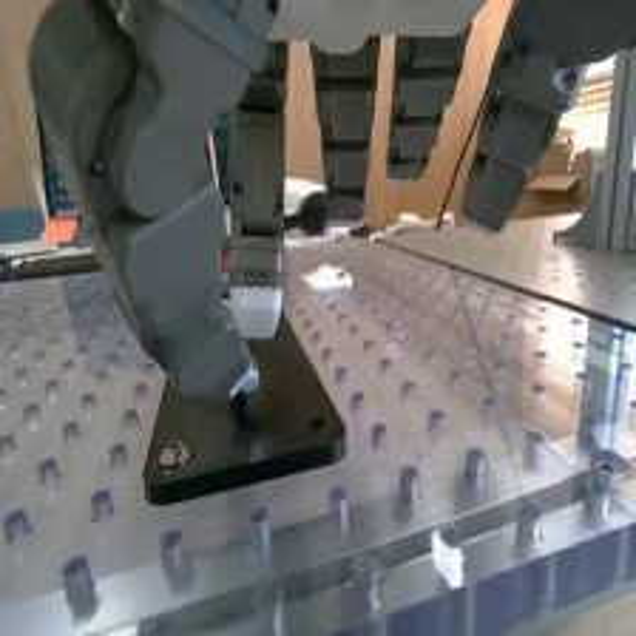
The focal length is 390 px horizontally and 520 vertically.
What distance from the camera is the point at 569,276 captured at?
33.0 centimetres

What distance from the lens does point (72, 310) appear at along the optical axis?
1.130ft

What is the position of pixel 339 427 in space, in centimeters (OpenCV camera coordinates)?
(0.6, 3.0, 14.1)

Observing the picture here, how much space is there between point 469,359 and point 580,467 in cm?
7.9

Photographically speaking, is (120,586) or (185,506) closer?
(120,586)

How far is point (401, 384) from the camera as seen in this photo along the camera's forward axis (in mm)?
184

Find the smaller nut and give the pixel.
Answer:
[248, 381]

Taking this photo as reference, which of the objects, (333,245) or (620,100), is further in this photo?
(333,245)

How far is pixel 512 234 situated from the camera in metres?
0.551

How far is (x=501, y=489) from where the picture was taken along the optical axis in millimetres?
121

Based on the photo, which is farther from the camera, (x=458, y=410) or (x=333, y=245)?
(x=333, y=245)

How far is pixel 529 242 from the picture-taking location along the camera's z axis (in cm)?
48.0

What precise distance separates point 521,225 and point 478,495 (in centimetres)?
57.8

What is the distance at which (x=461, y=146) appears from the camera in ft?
9.921

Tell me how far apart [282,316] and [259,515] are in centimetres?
14.9

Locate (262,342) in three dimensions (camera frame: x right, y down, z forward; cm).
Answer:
(-3.3, 1.1, 21.9)

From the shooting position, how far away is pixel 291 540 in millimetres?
110

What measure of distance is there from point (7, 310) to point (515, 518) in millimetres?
433
